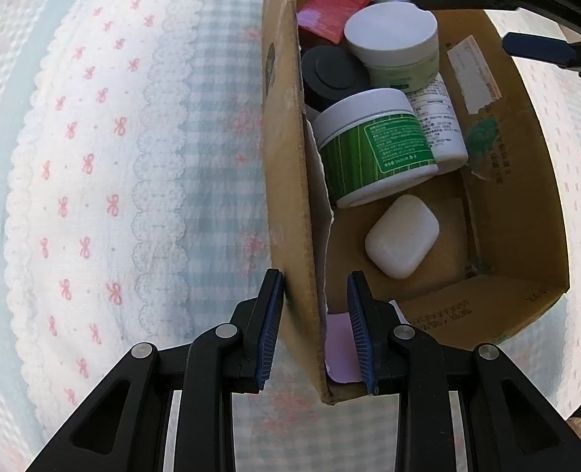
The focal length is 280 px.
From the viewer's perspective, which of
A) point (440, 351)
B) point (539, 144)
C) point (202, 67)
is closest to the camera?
point (440, 351)

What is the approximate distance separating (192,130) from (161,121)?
2.5 cm

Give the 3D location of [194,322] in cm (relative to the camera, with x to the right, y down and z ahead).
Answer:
(-6.5, 5.9, 17.6)

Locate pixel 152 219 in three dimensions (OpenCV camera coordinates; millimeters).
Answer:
(-94, -10, 175)

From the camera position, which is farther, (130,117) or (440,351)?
(130,117)

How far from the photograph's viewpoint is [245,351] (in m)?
0.078

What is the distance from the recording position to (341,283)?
7.56 inches

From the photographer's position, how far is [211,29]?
0.185 metres

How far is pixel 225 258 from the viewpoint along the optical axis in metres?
0.186

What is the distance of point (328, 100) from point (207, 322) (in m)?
0.162

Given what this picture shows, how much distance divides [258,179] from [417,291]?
149 mm

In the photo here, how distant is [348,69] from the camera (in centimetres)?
15.7

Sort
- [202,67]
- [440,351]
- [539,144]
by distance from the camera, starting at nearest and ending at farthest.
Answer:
[440,351], [539,144], [202,67]

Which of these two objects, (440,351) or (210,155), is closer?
(440,351)

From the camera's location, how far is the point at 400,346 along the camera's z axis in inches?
2.83

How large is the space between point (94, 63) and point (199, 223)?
0.477 ft

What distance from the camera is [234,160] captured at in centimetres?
18.9

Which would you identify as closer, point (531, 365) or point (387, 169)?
point (387, 169)

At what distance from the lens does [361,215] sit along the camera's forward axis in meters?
0.199

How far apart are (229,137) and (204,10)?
0.436 feet

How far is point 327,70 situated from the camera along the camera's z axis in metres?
0.153

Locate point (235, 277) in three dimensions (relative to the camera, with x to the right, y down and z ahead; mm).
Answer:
(-37, 28, 186)

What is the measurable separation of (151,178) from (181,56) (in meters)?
0.102
